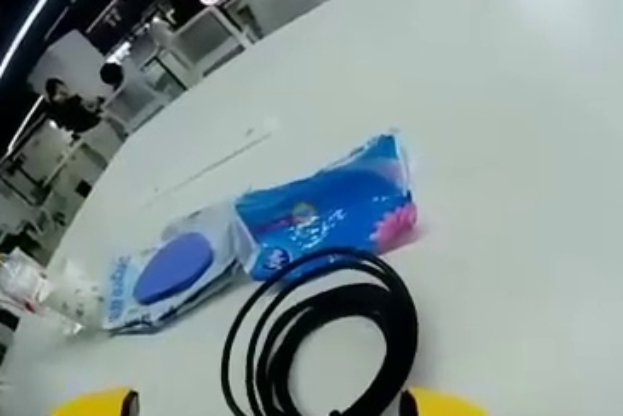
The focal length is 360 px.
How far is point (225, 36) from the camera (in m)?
2.31
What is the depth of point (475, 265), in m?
0.17
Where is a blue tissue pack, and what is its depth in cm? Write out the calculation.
Pixel: (356, 202)
Edges: (243, 224), (410, 187)
Size in the image = √((410 − 243)² + (224 − 187)²) = 171 px
Physical size ≈ 12.5 cm
Depth = focal length × physical size / size in the image = 360 × 12.5 / 171 = 26.3 cm
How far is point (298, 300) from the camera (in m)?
0.24
